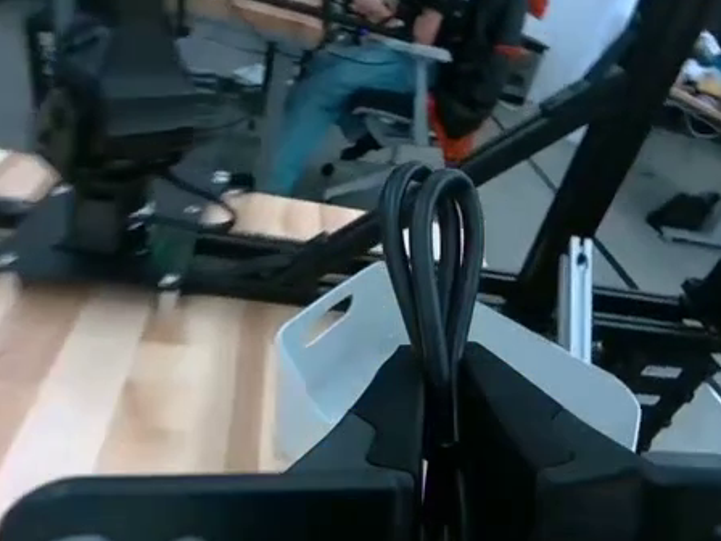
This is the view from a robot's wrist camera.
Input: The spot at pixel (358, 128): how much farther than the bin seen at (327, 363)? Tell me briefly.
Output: Estimated 194 centimetres.
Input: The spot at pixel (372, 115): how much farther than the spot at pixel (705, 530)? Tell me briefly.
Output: Estimated 218 centimetres.
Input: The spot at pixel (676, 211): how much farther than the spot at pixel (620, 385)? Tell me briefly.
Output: Estimated 275 centimetres.
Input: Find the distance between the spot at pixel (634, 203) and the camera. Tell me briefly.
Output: 335 centimetres from the camera.
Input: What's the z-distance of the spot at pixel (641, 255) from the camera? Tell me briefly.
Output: I'd say 271 centimetres.
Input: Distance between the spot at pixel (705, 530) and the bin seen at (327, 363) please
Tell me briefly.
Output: 33 centimetres
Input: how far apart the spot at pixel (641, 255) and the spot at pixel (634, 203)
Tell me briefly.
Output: About 80 centimetres apart.
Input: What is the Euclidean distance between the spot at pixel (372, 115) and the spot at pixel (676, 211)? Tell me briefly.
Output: Just about 208 centimetres.
